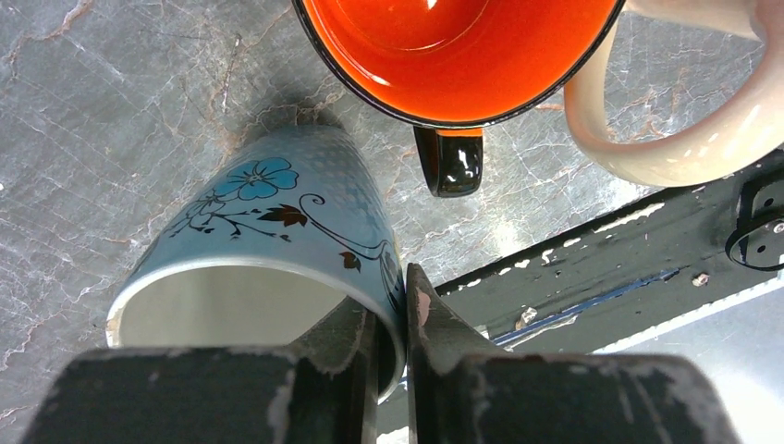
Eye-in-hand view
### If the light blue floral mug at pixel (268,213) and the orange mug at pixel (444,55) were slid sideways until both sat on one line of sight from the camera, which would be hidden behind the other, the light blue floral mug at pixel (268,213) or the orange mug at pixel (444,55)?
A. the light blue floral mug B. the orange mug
B

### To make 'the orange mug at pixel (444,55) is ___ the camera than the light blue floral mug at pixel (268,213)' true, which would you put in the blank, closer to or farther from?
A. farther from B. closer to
A

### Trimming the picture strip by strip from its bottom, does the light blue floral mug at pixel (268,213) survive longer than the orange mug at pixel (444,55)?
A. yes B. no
B

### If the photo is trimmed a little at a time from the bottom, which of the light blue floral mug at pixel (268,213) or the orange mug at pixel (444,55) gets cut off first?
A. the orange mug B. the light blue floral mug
B

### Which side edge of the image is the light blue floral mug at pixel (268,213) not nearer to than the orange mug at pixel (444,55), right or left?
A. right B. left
A

